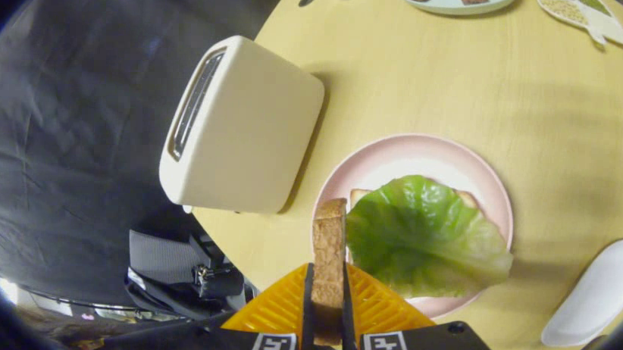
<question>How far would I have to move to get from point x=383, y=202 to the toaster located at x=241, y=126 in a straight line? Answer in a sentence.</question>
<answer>The distance is about 172 mm.</answer>
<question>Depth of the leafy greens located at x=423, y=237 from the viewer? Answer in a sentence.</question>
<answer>I'd say 202 mm.</answer>
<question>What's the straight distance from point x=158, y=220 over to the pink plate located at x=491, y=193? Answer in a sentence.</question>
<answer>I get 1037 mm.</answer>
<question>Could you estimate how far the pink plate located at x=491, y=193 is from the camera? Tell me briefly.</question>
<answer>Depth: 176 mm.</answer>
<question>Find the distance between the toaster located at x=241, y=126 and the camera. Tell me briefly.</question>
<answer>Roughly 259 mm from the viewpoint.</answer>
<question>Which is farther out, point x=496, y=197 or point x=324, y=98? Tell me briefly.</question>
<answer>Probably point x=324, y=98.</answer>
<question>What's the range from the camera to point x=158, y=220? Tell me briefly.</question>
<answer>Depth: 842 mm.</answer>
